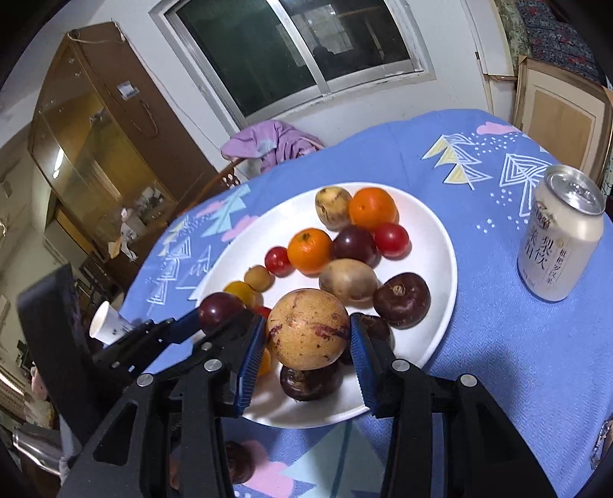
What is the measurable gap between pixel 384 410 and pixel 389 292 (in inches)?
4.17

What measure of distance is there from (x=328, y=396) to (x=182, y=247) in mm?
440

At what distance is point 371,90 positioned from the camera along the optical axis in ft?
3.01

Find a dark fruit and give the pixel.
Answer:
(237, 461)

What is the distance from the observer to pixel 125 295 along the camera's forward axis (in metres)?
1.40

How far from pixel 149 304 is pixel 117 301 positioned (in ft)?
5.35

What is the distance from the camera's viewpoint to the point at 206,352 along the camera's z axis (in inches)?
4.83

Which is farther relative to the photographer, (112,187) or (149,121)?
(112,187)

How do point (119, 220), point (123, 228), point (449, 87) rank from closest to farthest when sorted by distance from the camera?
point (449, 87) → point (123, 228) → point (119, 220)

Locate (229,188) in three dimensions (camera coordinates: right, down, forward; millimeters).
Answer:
(-388, -360, 1082)

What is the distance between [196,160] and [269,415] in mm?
1428

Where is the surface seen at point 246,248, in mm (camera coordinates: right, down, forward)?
(-77, -16, 289)

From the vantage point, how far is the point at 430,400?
5.6 centimetres

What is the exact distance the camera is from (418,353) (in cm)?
12.2

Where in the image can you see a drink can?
[560, 237]

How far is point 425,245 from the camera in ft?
0.61

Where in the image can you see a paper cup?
[106,323]

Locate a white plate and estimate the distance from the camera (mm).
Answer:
(436, 245), 169 mm

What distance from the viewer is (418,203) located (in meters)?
0.20

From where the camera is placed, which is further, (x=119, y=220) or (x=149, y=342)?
(x=119, y=220)

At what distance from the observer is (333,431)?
13.8cm
